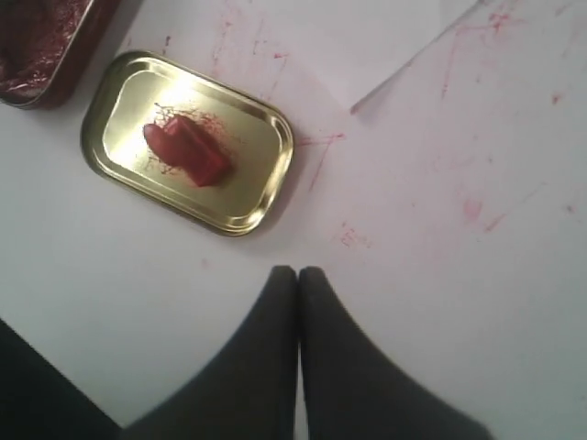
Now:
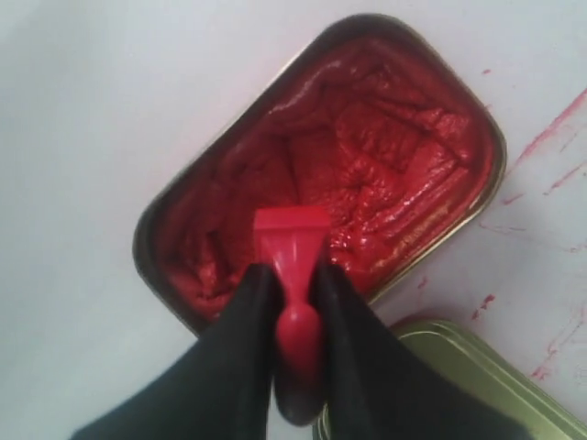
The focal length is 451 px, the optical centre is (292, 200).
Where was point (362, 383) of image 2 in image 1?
on the gripper
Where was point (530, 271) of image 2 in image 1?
[188, 15]
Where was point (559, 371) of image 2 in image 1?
[221, 69]
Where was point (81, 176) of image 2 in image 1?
out of view
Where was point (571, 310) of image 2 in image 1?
[216, 29]
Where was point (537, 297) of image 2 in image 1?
[195, 28]
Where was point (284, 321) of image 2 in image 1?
out of view
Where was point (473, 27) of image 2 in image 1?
out of view
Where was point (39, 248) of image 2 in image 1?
out of view
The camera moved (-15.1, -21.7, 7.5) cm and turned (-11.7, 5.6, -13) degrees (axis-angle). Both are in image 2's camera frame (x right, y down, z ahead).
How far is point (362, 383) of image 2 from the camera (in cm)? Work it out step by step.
In image 1: it moves with the camera, so can't triangulate
Estimated depth ≈ 7.0 cm
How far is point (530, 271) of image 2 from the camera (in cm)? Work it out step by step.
In image 1: (188, 15)
Lens distortion: small
With the camera's turn undone = (188, 15) rotated by (11.7, -5.6, 13) degrees = (188, -138)
Shift in y = -138 - 271 = -409 px
Pixels from centre = -138 - 200 = -338 px
Depth = (focal length · move down - pixels from centre · move ahead) / shift = (451 · (-21.7) - (-338) · 7.5) / (-409) = (-9786.7 - (-2535)) / (-409) = -7251.7 / (-409) = 17.7 cm
